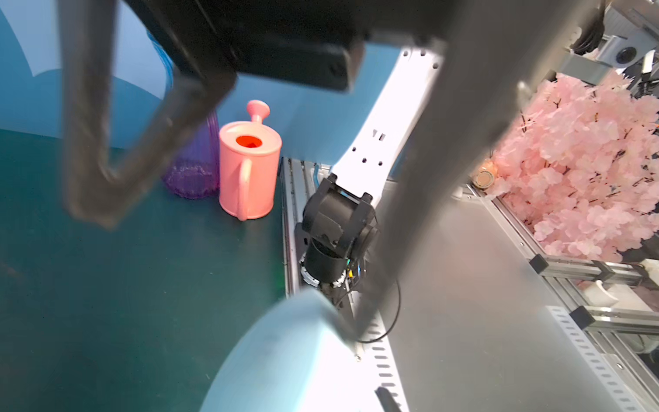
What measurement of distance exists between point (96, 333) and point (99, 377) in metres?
0.049

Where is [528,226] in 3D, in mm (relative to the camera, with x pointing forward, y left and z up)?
(804, -498, -56)

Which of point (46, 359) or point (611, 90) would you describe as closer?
point (46, 359)

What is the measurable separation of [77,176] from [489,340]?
53.5cm

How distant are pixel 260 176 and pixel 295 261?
0.134m

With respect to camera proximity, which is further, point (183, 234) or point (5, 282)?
point (183, 234)

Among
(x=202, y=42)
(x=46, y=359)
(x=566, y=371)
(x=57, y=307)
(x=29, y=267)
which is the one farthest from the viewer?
(x=566, y=371)

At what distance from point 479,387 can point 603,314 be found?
34.6cm

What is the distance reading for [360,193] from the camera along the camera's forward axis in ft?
1.186

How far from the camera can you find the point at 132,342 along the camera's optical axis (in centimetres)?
29.1

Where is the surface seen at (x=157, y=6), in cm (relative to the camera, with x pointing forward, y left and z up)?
(8.6, 5.0, 5.3)

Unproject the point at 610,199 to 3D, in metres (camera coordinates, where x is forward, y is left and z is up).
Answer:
(0.733, -0.621, 0.008)

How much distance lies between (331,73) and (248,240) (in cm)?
38.3

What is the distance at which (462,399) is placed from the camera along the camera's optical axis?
36.9 cm

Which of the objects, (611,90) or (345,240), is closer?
(345,240)

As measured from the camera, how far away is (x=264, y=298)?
38.9 cm

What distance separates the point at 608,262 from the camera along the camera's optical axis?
0.750m

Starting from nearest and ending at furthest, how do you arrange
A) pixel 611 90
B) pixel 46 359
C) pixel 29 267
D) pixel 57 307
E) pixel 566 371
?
pixel 46 359 < pixel 57 307 < pixel 29 267 < pixel 566 371 < pixel 611 90

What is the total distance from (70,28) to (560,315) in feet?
2.370

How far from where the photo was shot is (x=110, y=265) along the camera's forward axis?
0.351 m

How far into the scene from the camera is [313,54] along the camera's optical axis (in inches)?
4.39

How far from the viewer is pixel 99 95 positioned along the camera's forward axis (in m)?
0.076

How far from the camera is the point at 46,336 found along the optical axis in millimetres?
267
